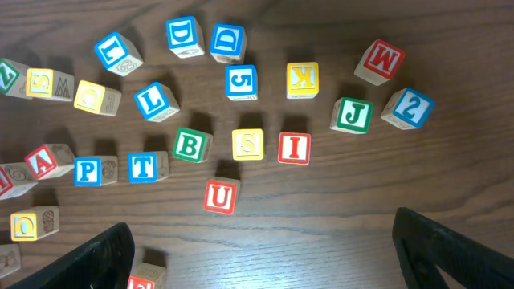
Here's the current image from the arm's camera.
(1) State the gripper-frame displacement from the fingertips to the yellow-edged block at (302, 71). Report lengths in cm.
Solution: right by 4.5, up by 3.0, forward by 18.6
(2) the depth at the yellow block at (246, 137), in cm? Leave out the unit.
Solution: 25.6
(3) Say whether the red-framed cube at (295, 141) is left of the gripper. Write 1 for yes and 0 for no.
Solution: 0
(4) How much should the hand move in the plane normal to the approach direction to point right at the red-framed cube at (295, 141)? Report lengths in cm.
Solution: right by 3.8, down by 3.2
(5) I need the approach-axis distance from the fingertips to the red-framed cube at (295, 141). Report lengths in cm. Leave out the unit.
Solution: 15.9
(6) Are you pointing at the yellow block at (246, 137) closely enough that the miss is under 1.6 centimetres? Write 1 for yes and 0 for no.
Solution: 0
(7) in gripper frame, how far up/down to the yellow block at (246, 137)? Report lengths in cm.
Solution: down by 3.1
